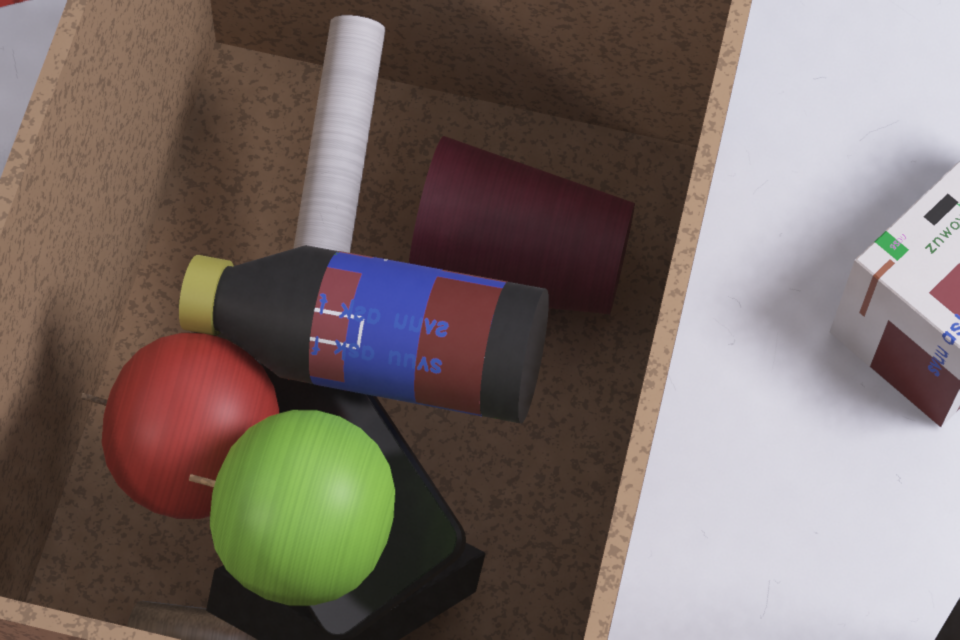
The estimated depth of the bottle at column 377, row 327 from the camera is 36.3 inches.
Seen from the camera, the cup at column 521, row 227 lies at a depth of 42.6 inches.
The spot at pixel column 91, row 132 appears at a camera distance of 39.6 inches.
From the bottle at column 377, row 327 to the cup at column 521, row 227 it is 6.9 inches.
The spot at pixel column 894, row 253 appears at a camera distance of 42.5 inches.
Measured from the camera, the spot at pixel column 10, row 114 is 46.7 inches away.
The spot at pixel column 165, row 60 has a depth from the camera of 43.6 inches.
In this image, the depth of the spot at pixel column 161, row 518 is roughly 43.0 inches.
